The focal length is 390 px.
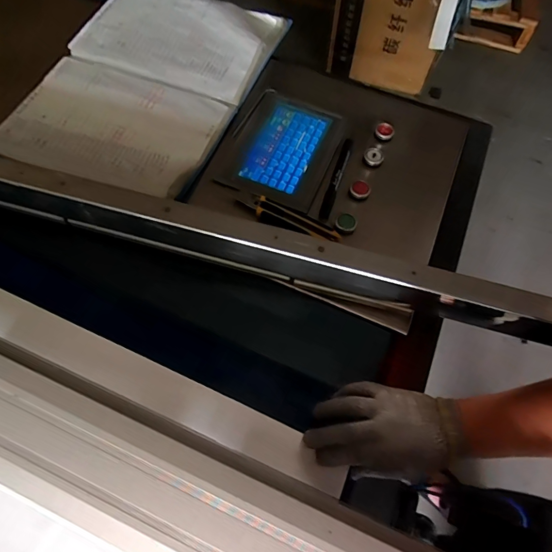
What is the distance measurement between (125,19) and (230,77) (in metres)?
0.230

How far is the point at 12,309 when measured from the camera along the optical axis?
1.523 feet

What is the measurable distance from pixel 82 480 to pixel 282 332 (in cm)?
24.6

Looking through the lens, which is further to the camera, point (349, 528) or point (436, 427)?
point (436, 427)

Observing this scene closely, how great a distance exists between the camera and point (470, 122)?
60.6 cm

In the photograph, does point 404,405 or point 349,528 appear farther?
point 404,405

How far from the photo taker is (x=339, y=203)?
1.719 ft

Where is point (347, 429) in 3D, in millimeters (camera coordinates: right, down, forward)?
(73, 156, 402)

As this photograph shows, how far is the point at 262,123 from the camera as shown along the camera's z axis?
1.957 ft

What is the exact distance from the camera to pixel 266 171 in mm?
556

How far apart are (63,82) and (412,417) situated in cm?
68.9

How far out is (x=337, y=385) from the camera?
1.464 feet

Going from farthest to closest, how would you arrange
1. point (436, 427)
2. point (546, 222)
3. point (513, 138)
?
point (513, 138) → point (546, 222) → point (436, 427)

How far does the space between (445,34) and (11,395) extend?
1.618 metres

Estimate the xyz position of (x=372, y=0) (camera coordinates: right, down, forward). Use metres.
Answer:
(0.350, -1.001, 1.361)

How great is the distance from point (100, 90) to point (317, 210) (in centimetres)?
39.6

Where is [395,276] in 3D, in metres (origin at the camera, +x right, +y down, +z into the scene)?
(0.124, 0.000, 0.399)

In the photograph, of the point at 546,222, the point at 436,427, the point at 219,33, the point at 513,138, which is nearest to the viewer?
the point at 436,427

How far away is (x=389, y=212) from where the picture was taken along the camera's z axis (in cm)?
53.2

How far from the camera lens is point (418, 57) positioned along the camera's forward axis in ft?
4.747

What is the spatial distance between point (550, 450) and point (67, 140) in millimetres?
691

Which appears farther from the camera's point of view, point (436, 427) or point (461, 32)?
point (461, 32)

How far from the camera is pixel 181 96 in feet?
1.966
